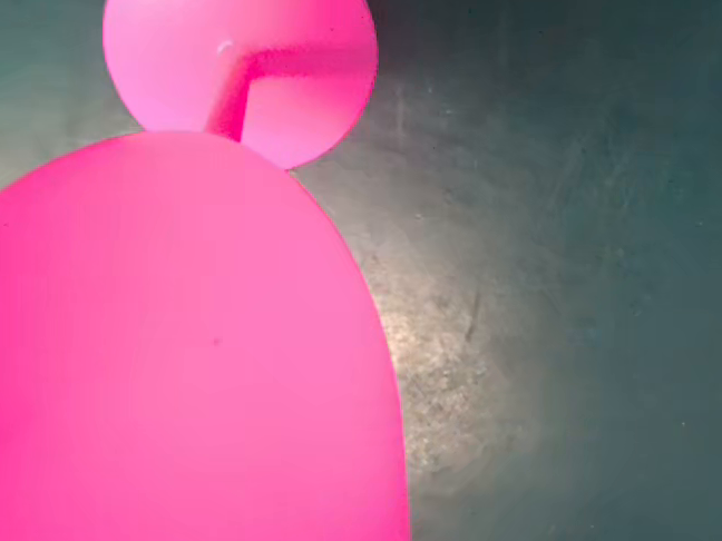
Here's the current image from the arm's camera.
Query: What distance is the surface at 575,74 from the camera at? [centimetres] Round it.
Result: 24 cm
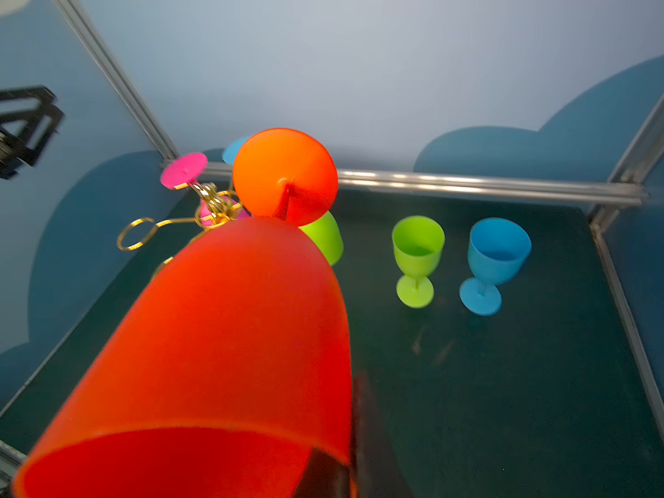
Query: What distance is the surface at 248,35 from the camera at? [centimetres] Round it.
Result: 57 cm
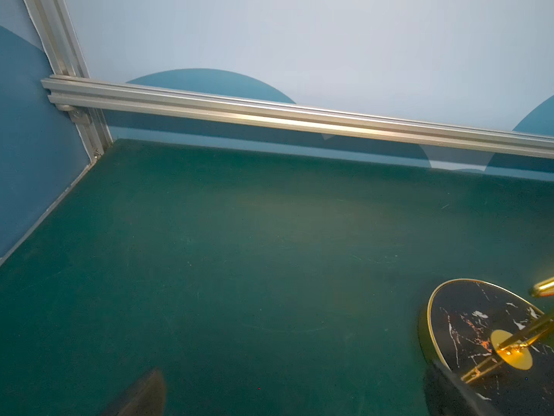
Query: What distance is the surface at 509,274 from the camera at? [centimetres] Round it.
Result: 31 cm
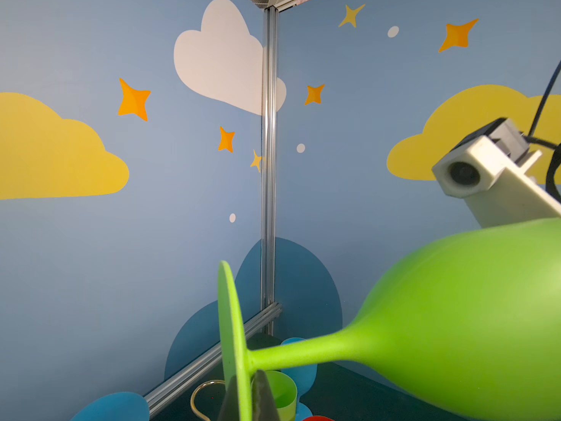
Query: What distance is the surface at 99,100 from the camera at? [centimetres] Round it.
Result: 40 cm
